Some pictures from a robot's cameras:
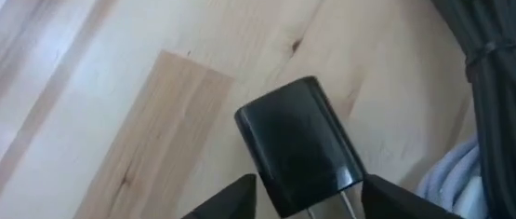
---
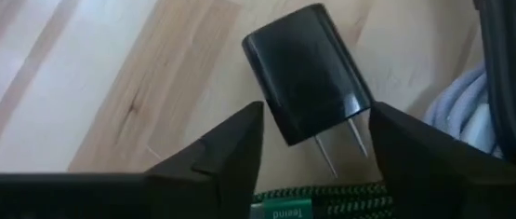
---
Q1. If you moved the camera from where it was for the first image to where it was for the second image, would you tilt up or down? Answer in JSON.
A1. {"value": "down"}

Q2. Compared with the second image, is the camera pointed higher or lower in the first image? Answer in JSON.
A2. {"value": "higher"}

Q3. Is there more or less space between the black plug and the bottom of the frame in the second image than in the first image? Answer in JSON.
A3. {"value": "more"}

